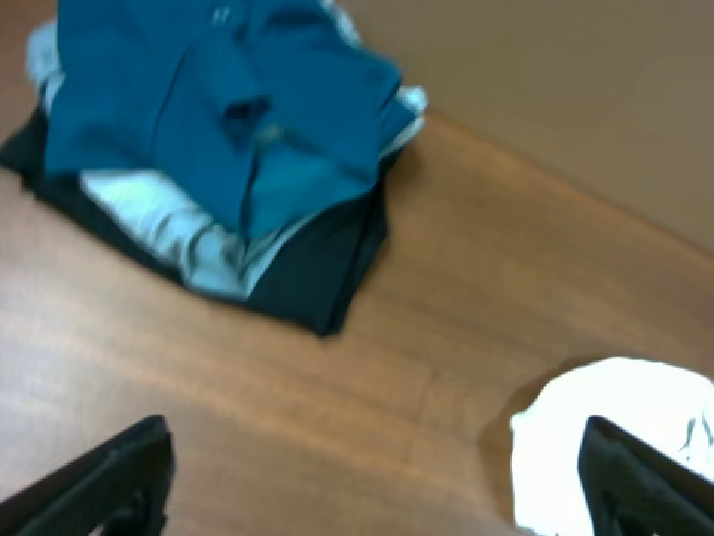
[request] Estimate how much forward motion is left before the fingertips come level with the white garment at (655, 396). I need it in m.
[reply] 0.281
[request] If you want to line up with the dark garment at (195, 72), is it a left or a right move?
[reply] left
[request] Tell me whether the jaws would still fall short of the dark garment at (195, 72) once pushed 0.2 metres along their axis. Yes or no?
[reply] Yes
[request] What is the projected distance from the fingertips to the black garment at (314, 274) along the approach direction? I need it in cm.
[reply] 27.6
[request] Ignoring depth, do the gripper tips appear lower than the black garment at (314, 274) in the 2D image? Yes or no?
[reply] Yes
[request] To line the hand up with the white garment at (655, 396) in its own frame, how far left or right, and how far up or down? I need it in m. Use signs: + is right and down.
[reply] [0.257, 0.232]
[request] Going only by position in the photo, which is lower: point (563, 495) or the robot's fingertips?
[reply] Point (563, 495)
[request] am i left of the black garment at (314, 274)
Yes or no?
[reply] No
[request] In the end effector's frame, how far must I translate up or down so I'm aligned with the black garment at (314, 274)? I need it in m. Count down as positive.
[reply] 0.102
